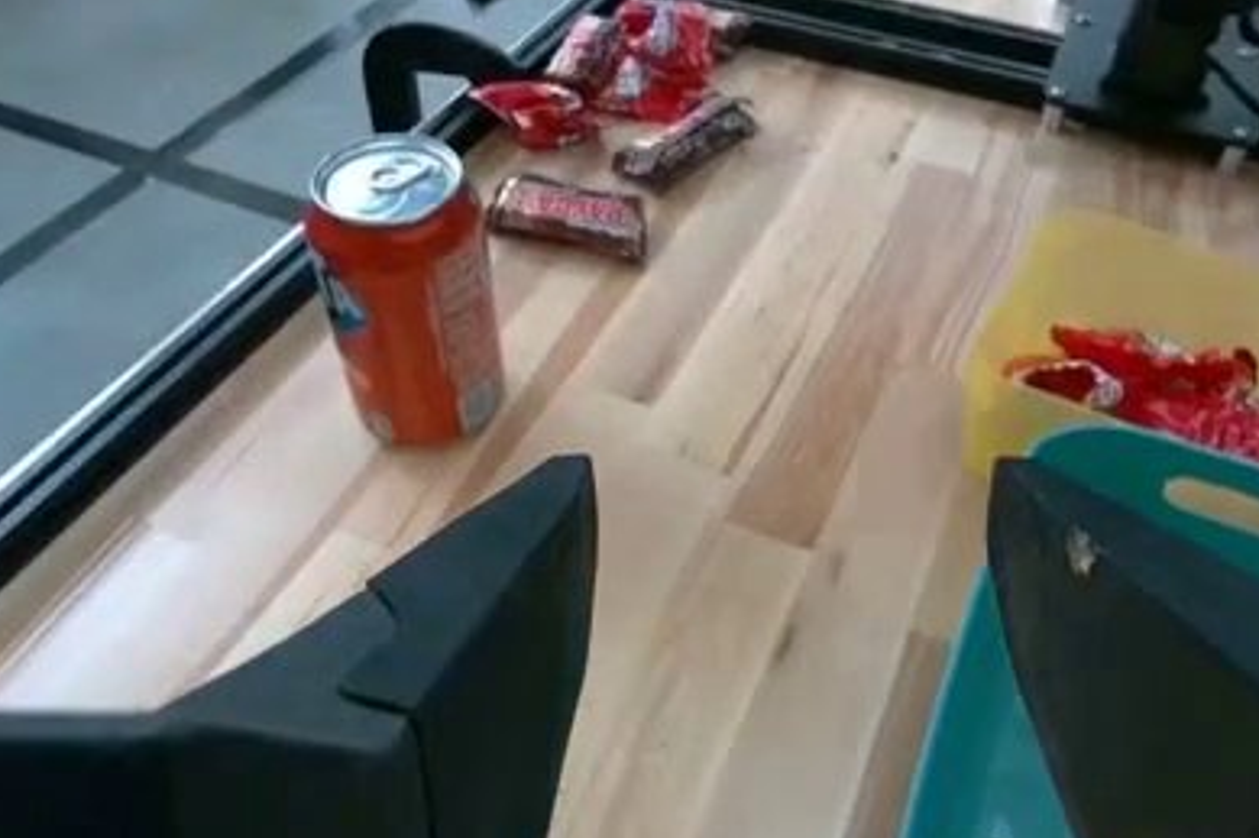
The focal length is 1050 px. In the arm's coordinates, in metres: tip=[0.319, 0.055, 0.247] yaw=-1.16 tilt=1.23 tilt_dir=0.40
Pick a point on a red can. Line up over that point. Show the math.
Red can: pixel (396, 228)
Where the gripper would land: below the picture
Offset right in the picture ≈ -0.118 m
Offset up in the picture ≈ 0.236 m
Picture right, in the arm's axes = (cos(yaw), sin(yaw)) = (cos(-1.16), sin(-1.16)) = (0.399, -0.917)
Picture up, in the arm's axes = (-sin(yaw), cos(yaw)) = (0.917, 0.399)
Move = offset right × picture right + offset up × picture up = -0.118 × (0.399, -0.917) + 0.236 × (0.917, 0.399) = (0.169, 0.202) m
New position = tip + move = (0.319, 0.055) + (0.169, 0.202) = (0.488, 0.257) m
Distance to move = √(0.169² + 0.202²) = 0.263 m
Lined up before the move (within 0.02 m)? 0.263 ≥ 0.02, so no
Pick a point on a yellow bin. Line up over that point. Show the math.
Yellow bin: pixel (1108, 276)
Where the gripper would land: below the picture
Offset right in the picture ≈ 0.176 m
Offset up in the picture ≈ 0.311 m
Picture right, in the arm's axes = (cos(yaw), sin(yaw)) = (cos(-1.16), sin(-1.16)) = (0.399, -0.917)
Picture up, in the arm's axes = (-sin(yaw), cos(yaw)) = (0.917, 0.399)
Move = offset right × picture right + offset up × picture up = 0.176 × (0.399, -0.917) + 0.311 × (0.917, 0.399) = (0.355, -0.037) m
New position = tip + move = (0.319, 0.055) + (0.355, -0.037) = (0.674, 0.018) m
Distance to move = √(0.355² + (-0.037)²) = 0.357 m
Lined up before the move (within 0.02 m)? 0.357 ≥ 0.02, so no
